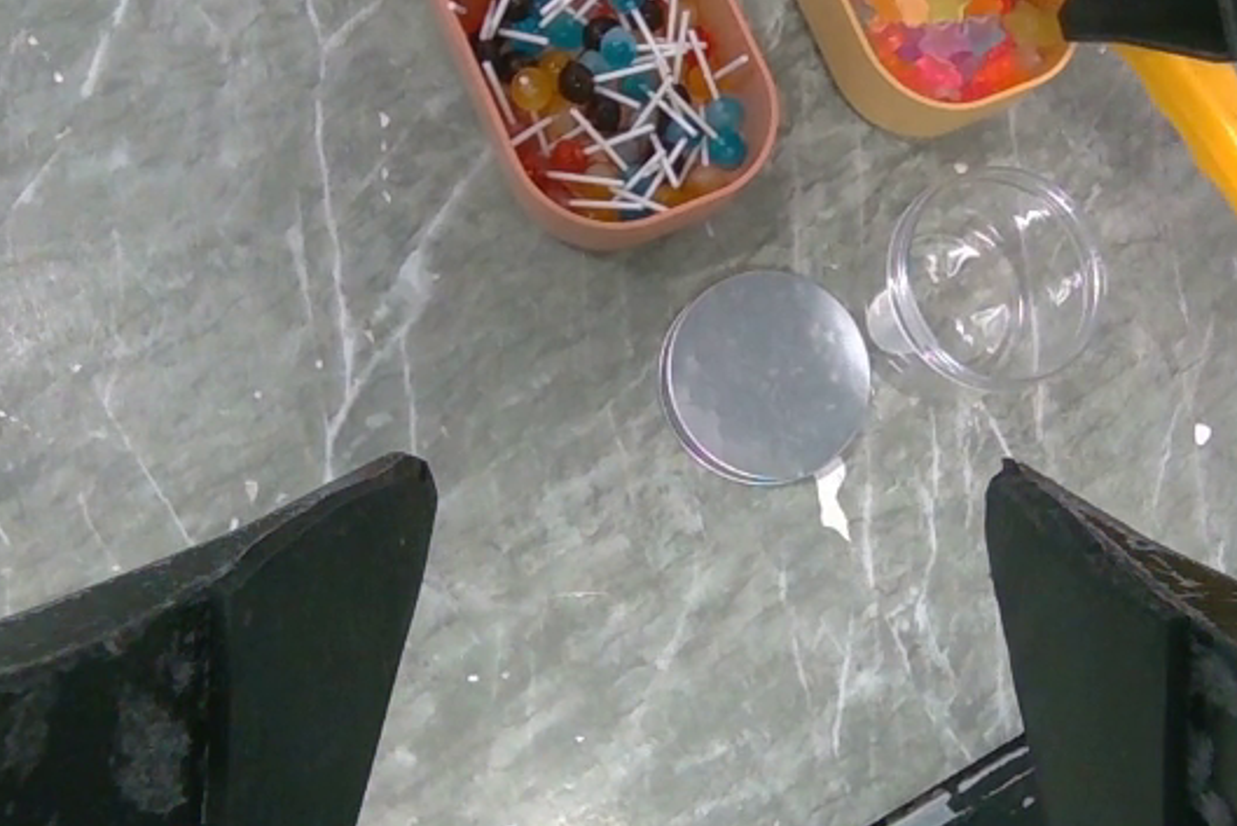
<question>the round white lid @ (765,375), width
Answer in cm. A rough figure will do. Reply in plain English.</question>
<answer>The round white lid @ (765,375) measures 8cm across.</answer>
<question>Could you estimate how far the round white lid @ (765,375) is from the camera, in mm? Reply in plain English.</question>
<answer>The round white lid @ (765,375) appears at a camera distance of 399mm.</answer>
